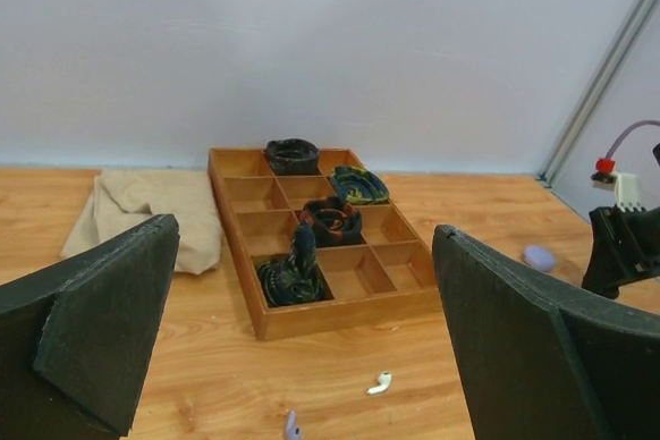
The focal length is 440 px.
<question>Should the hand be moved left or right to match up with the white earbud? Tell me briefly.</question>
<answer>Hmm, right.</answer>
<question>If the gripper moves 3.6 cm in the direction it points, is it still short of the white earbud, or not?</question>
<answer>yes</answer>
